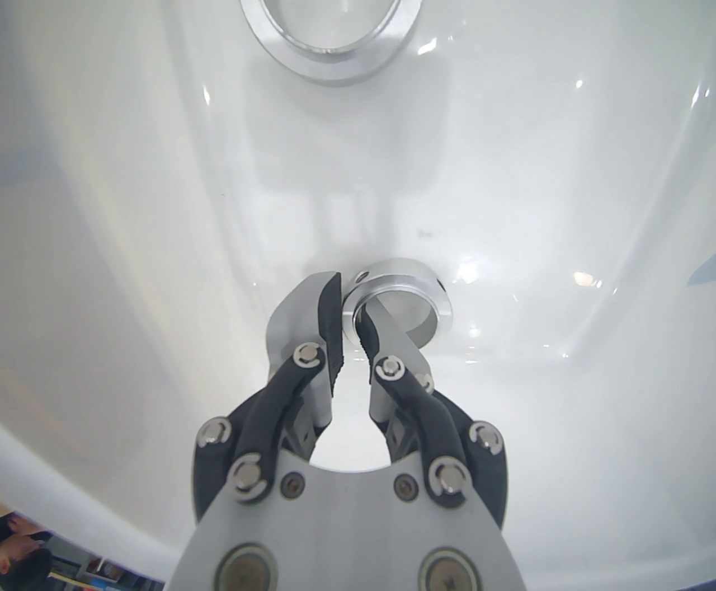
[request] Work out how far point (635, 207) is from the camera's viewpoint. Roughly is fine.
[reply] 10cm.
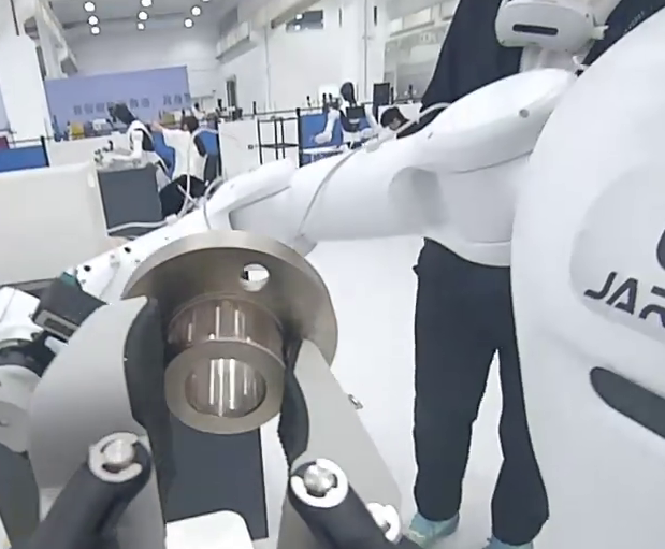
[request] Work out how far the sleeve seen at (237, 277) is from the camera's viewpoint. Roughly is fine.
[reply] 12cm.
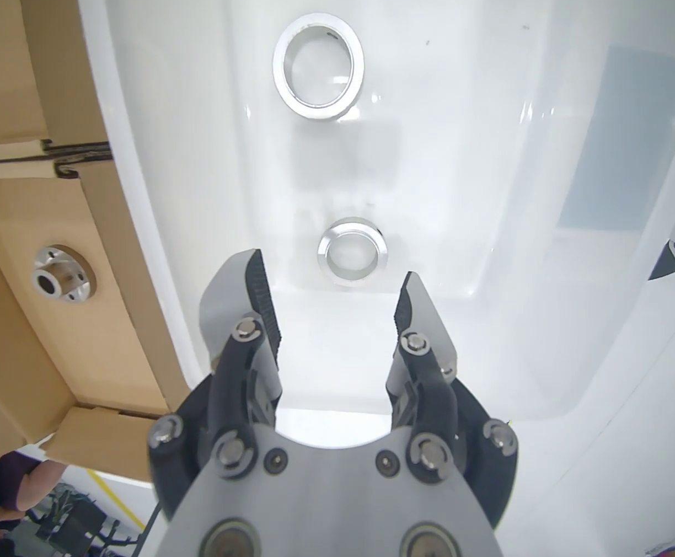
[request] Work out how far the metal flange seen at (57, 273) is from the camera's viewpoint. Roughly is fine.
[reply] 20cm.
